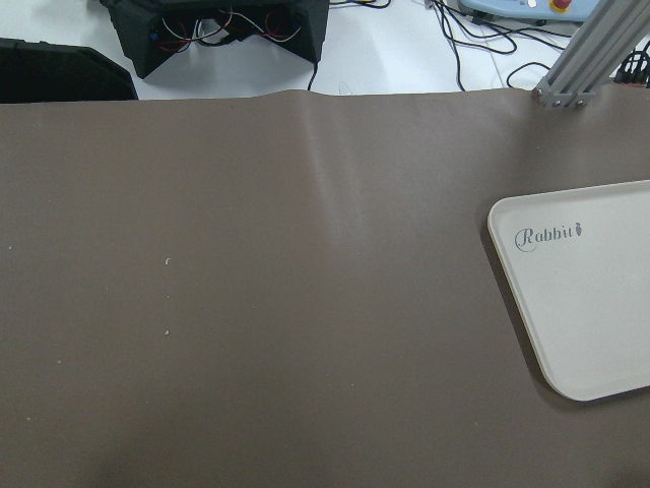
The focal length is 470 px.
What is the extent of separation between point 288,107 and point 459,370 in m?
0.35

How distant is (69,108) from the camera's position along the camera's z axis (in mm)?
521

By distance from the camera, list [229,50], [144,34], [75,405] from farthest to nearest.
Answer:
[229,50] > [144,34] > [75,405]

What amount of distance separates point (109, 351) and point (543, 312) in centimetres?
42.4

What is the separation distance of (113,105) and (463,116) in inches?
16.26

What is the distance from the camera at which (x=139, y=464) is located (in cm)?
38.7

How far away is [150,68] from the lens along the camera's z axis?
67.1 cm

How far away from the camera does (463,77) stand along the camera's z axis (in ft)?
2.49

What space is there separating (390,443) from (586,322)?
24.3 centimetres

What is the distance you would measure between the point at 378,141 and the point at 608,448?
389 millimetres

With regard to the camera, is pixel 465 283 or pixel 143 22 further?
pixel 143 22

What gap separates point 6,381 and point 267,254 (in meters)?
0.25

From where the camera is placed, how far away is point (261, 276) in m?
0.47

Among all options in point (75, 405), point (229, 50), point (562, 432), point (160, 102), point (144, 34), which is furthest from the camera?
point (229, 50)

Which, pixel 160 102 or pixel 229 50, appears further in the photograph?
pixel 229 50

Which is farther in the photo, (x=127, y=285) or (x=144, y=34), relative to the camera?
(x=144, y=34)

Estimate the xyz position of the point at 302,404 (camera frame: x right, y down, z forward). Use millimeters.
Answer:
(-21, 140, 422)

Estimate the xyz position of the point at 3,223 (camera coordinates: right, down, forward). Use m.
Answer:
(-0.314, -0.023, 0.458)

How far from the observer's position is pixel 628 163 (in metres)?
0.59

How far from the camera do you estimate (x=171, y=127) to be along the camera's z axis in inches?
20.75

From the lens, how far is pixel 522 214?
1.750 ft

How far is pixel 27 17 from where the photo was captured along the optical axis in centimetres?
69.8

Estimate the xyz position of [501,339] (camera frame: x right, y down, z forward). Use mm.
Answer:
(175, 92, 470)
